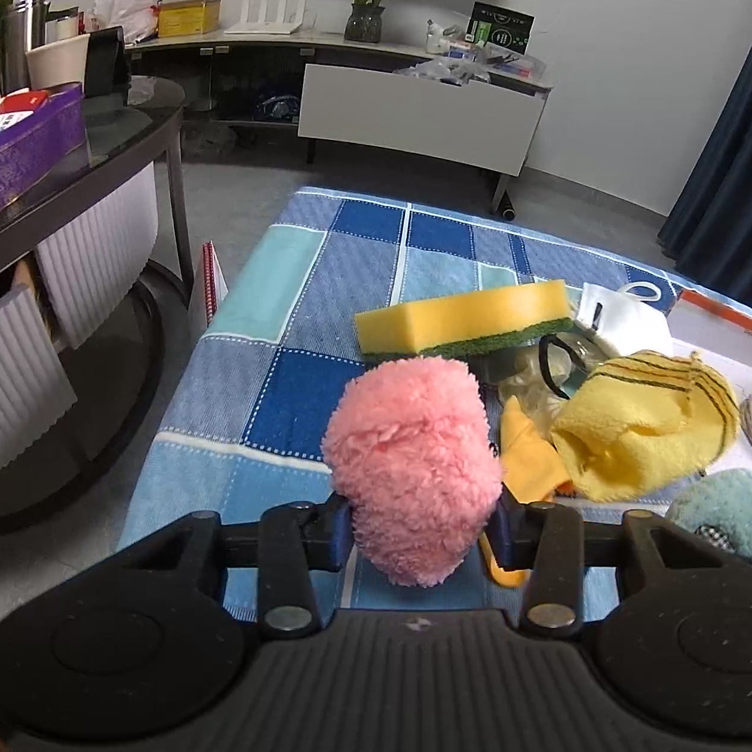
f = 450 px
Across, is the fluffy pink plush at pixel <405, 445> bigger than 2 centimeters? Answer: Yes
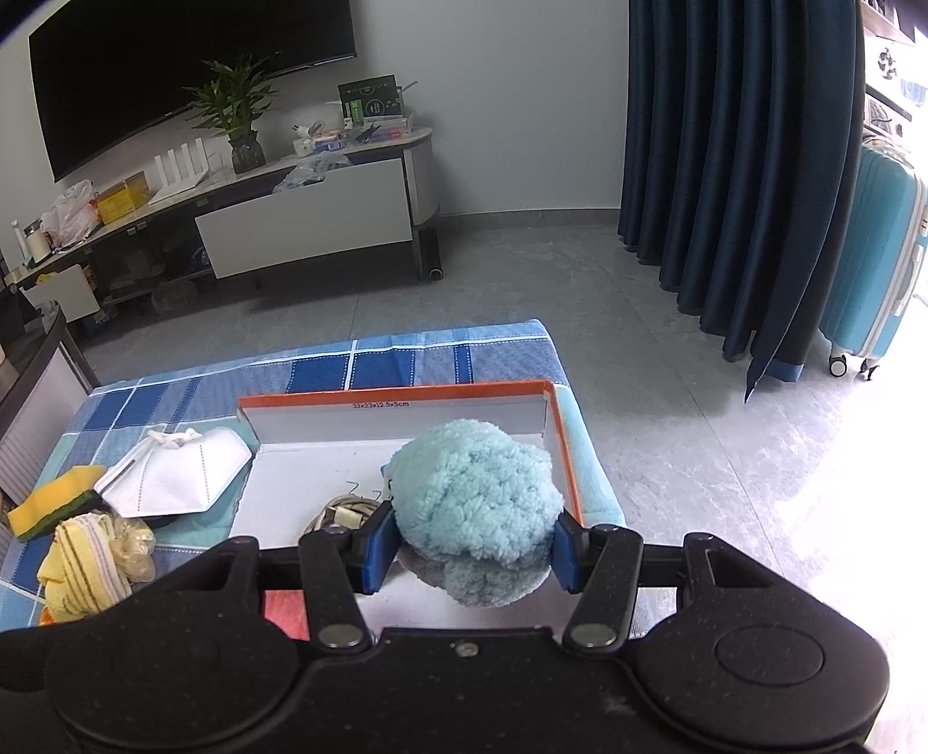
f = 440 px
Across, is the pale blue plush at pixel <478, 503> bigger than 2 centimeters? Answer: Yes
